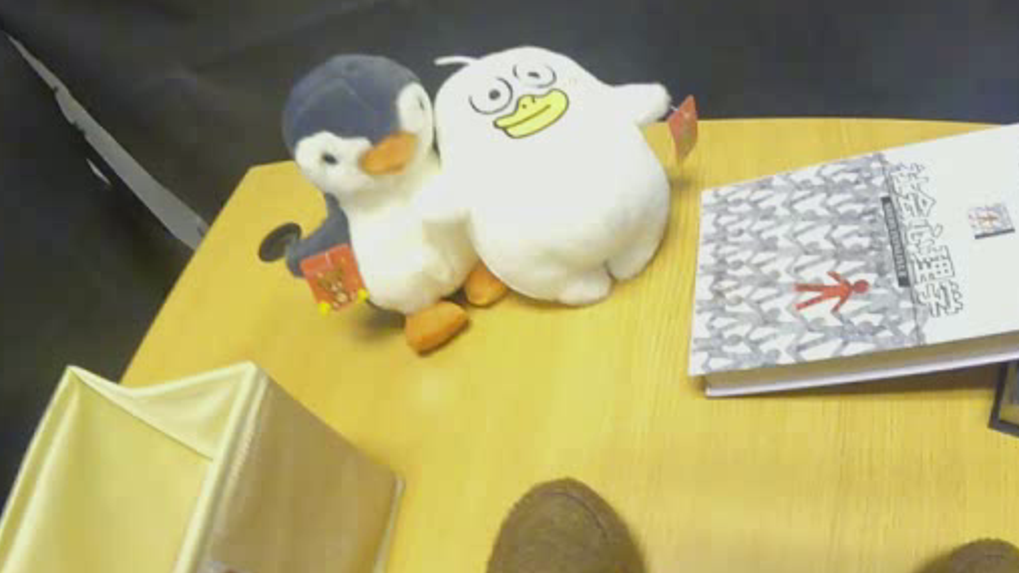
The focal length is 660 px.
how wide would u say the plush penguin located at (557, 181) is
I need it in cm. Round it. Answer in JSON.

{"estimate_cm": 15}

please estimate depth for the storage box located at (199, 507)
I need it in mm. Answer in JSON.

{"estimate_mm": 275}

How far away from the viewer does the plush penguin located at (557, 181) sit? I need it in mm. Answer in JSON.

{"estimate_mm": 399}

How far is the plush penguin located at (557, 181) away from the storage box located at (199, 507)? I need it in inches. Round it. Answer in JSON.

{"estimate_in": 12}

